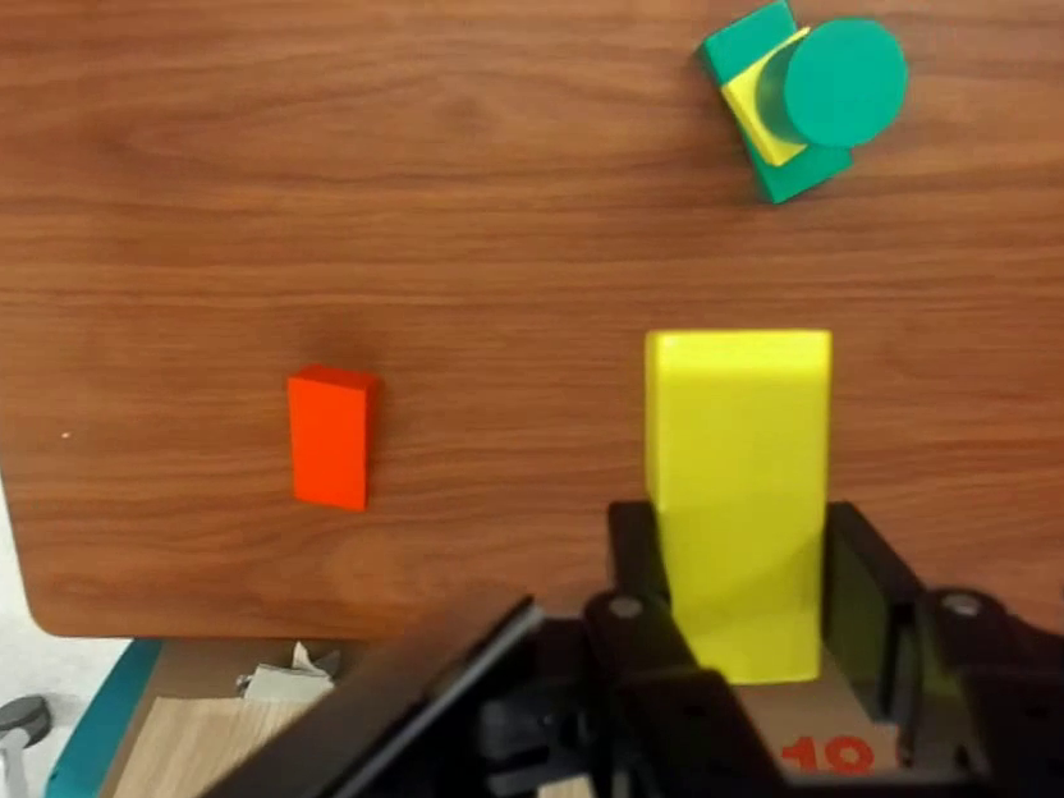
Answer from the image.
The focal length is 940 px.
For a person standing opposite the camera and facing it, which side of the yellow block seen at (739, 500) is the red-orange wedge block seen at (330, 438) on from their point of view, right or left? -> Right.
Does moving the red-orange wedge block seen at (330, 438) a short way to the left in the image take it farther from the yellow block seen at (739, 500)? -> Yes.
